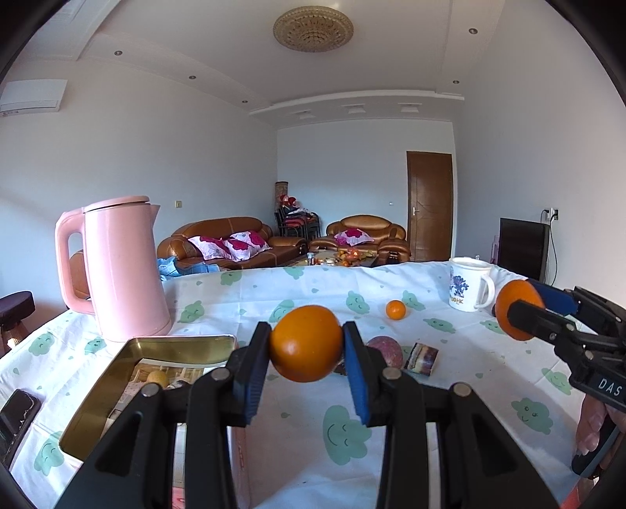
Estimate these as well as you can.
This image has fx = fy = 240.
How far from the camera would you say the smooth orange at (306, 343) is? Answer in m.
The camera is 0.10 m from the smooth orange at (306, 343).
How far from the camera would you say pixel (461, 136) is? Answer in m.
The camera is 2.96 m from pixel (461, 136).
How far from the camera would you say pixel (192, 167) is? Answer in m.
The camera is 2.74 m from pixel (192, 167).
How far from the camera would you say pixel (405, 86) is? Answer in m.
The camera is 2.61 m from pixel (405, 86).
